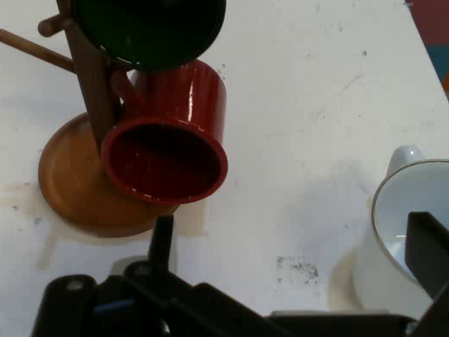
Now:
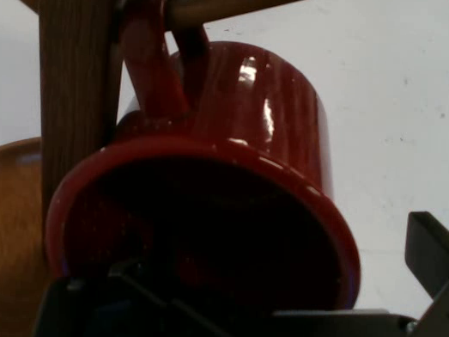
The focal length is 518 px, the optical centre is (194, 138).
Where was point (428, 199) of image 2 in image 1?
[320, 94]
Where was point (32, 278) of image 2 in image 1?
[102, 184]
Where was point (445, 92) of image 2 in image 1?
[346, 10]
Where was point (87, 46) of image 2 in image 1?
[98, 84]
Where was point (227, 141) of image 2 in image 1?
[159, 113]
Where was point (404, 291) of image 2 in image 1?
[297, 151]
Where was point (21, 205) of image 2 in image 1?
[87, 150]
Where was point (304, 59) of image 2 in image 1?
[245, 9]
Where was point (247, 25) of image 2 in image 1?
out of view
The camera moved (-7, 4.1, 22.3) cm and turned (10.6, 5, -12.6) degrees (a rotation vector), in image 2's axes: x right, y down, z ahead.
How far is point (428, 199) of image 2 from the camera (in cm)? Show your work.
Same point in image 1: (320, 94)
Lens distortion: small
With the camera's turn undone = (320, 94) rotated by (-10.6, -5, 12.6) degrees = (270, 213)
Disparity in x = 270 - 428 = -158 px
Pixels from centre = 270 - 194 = 76 px
Depth = (focal length · move right - pixels from centre · move ahead) / disparity = (518 · (-7) - 76 · 22.3) / (-158) = (-3626 - 1694.8) / (-158) = -5320.8 / (-158) = 33.7 cm
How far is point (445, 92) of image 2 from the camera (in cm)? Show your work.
Same point in image 1: (346, 10)
Lens distortion: small
With the camera's turn undone = (346, 10) rotated by (-10.6, -5, 12.6) degrees = (308, 139)
Disparity in x = 308 - 445 = -137 px
Pixels from centre = 308 - 194 = 114 px
Depth = (focal length · move right - pixels from centre · move ahead) / disparity = (518 · (-7) - 114 · 22.3) / (-137) = (-3626 - 2542.2) / (-137) = -6168.2 / (-137) = 45.0 cm
